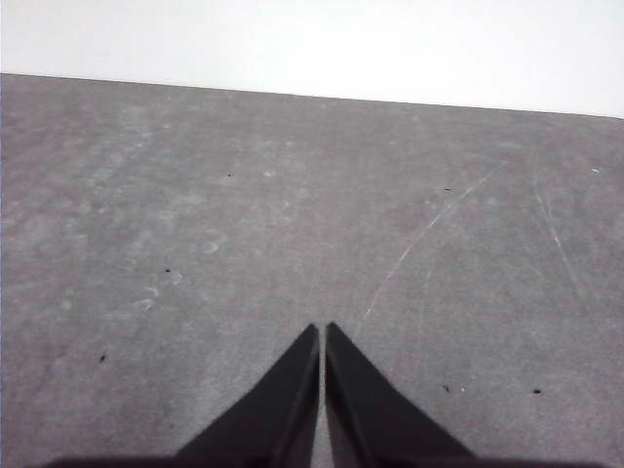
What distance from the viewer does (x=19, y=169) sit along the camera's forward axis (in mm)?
428

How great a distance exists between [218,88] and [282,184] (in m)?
0.314

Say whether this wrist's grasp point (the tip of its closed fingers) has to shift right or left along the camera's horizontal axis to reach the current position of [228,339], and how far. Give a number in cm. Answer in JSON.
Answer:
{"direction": "left", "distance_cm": 5.7}

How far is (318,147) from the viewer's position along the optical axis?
0.526 m

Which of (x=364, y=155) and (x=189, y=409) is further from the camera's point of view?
(x=364, y=155)

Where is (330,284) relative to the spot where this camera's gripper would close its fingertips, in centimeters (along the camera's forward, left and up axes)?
(19.8, -0.7, -0.8)

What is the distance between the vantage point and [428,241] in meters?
0.377

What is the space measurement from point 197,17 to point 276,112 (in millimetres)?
173

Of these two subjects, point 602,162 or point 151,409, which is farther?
point 602,162

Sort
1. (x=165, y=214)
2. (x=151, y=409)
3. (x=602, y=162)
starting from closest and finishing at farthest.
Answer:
1. (x=151, y=409)
2. (x=165, y=214)
3. (x=602, y=162)

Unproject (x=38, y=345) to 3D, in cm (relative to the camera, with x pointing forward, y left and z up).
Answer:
(25.6, 16.3, -6.6)

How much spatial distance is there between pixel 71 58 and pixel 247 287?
55.1cm

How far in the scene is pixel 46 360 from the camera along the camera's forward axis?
24.8cm

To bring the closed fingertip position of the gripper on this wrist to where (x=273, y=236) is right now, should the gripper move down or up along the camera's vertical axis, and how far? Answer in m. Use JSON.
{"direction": "up", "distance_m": 0.027}

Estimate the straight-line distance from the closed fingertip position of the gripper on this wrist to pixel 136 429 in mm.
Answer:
149

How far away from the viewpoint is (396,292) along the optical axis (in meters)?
0.319

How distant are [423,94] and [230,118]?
0.971 ft

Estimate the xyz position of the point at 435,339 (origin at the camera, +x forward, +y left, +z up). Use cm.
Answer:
(28.3, -7.4, -6.9)

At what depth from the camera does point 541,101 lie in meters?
0.674

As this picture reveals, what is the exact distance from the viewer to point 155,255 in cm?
33.3

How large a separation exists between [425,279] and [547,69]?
0.488 m

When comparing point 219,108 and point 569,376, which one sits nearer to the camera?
point 569,376

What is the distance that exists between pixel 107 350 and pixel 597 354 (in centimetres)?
30.3

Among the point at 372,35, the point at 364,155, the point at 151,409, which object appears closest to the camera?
the point at 151,409

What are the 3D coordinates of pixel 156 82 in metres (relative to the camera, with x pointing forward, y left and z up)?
(0.672, 0.248, 0.229)

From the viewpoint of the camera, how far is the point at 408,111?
666 mm

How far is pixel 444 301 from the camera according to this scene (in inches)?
12.38
